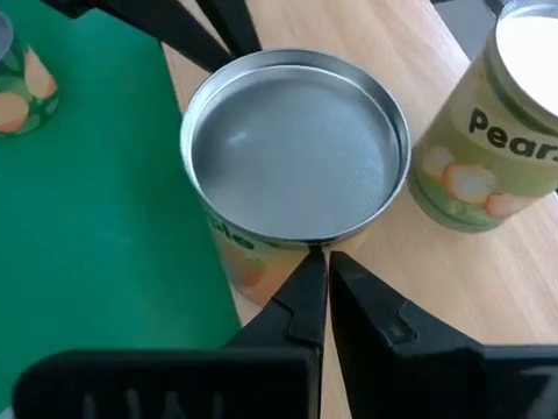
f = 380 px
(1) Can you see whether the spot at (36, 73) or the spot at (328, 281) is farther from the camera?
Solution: spot at (36, 73)
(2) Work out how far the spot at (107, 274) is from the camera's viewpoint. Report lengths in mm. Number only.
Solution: 240
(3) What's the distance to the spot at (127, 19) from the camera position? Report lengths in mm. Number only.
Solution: 122
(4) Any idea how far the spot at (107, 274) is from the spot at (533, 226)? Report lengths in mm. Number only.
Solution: 254
